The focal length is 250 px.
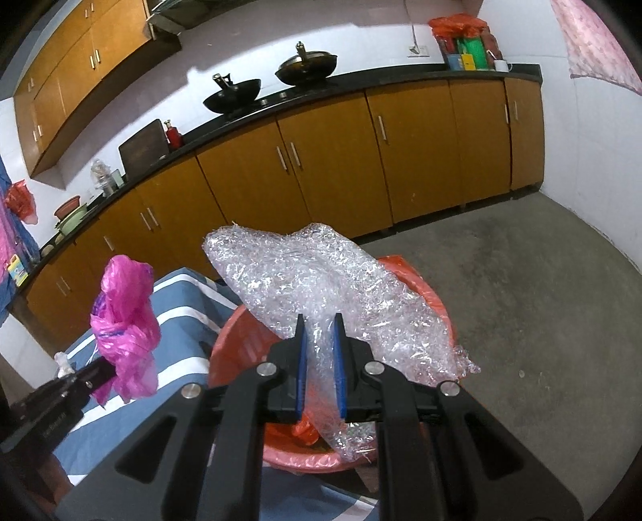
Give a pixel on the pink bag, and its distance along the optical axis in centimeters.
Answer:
[125, 320], 13.7 centimeters

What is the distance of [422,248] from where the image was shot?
107.8 cm

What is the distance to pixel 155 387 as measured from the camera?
0.459ft

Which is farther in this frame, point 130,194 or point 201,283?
point 130,194

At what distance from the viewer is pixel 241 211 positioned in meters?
1.07

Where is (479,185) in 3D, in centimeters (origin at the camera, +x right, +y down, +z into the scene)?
(85.8, -40.8, 108.0)

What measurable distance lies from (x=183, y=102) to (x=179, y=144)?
29.3 cm

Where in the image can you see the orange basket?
(437, 305)

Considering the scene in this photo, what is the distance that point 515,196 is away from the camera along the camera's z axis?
115.9cm

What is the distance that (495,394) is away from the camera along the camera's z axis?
1.580 ft

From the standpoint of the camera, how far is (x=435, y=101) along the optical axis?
2.724ft

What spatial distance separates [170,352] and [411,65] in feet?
5.95

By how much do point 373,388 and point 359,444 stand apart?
63 mm

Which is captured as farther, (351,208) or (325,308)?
(351,208)

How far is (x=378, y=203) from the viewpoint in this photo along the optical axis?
1.11 metres

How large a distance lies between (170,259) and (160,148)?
30.91 inches

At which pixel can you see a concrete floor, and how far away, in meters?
(522, 288), 0.702 meters

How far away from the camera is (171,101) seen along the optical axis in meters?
1.14

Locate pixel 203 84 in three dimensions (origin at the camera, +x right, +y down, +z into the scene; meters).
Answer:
(-0.727, -1.112, 1.121)

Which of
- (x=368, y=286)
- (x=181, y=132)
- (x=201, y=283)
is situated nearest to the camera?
(x=368, y=286)
